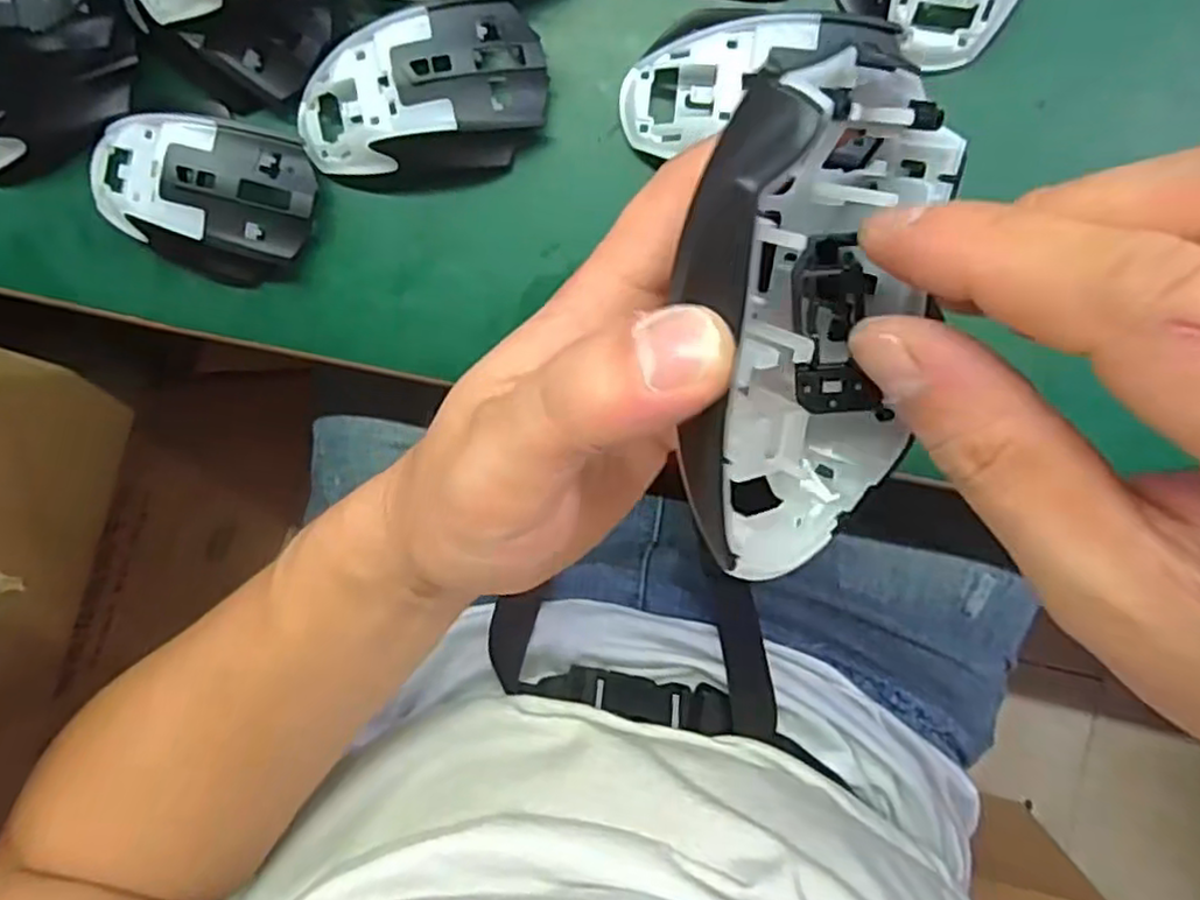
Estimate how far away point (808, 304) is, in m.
0.136
